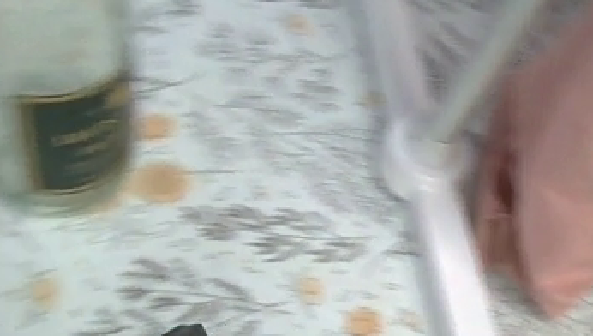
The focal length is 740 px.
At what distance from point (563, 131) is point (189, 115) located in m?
0.237

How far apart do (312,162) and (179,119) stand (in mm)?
85

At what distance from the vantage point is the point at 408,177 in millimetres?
460

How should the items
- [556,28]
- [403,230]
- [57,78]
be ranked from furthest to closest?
[556,28]
[403,230]
[57,78]

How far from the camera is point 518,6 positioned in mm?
358

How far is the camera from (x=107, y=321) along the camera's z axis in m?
0.402

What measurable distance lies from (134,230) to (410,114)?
18.2 cm

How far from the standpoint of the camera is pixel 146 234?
1.424ft

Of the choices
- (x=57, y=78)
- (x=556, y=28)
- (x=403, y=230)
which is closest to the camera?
(x=57, y=78)

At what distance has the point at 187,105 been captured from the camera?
48.8 centimetres

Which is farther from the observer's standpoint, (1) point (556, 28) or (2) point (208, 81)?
(1) point (556, 28)

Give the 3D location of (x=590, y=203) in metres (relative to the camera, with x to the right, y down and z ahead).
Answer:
(0.149, 0.017, 0.354)

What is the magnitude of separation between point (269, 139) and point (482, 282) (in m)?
0.163

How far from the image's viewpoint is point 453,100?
42.5cm

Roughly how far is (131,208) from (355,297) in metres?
0.137

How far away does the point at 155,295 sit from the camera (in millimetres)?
414

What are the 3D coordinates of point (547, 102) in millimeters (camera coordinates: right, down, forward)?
(125, -33, 357)

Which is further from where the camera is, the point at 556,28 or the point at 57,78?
the point at 556,28

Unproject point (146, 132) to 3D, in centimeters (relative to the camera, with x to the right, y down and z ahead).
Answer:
(-8.7, -1.9, 47.1)

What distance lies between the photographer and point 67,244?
1.387 ft

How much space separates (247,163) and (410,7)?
198mm

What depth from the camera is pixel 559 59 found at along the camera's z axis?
34.9cm
